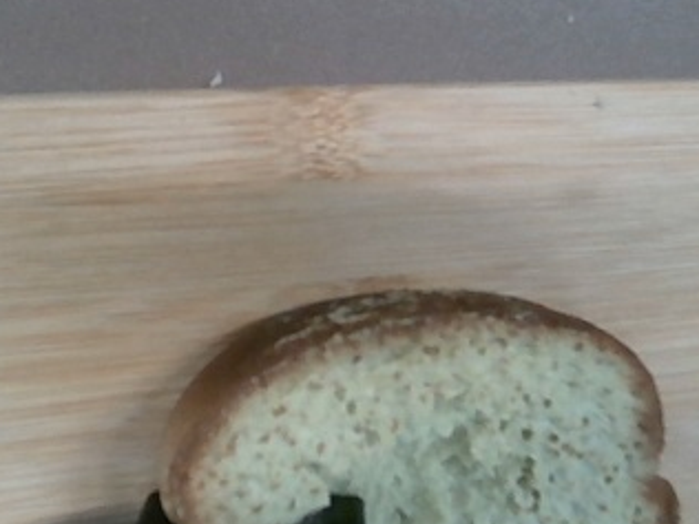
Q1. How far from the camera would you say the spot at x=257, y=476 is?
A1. 142 mm

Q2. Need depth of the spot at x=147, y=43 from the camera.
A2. 158 mm

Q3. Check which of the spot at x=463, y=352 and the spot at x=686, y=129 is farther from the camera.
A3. the spot at x=686, y=129

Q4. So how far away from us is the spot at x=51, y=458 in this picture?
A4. 154 mm

